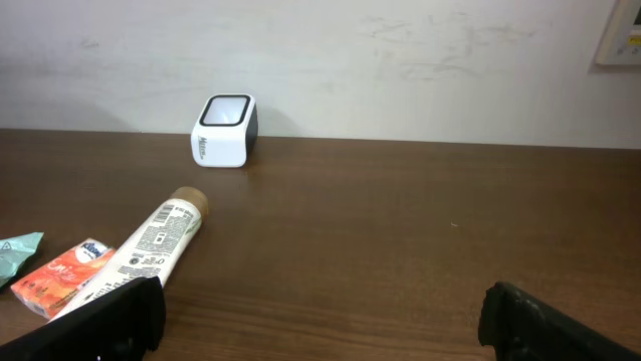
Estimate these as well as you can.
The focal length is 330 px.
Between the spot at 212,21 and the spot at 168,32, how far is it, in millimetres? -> roughly 88 mm
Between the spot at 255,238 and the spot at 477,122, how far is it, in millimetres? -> roughly 431 mm
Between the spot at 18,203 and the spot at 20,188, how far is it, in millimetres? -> roughly 52 mm
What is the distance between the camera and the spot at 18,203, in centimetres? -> roughly 45.4 cm
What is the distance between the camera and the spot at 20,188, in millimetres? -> roughly 491 mm
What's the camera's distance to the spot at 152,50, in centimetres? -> roughly 59.2 cm
